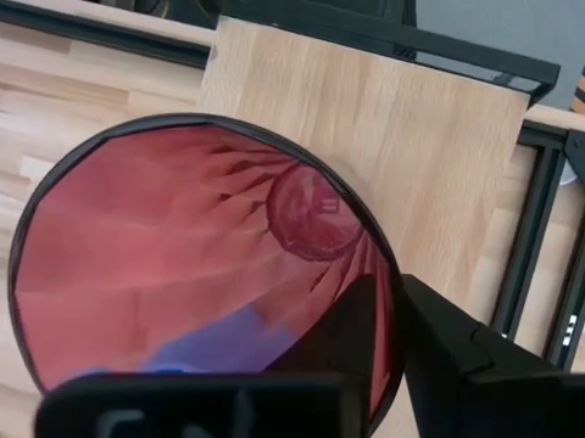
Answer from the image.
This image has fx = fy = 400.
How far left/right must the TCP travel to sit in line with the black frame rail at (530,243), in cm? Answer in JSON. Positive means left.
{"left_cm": -15.3}

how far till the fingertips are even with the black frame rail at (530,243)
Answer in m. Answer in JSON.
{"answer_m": 0.237}

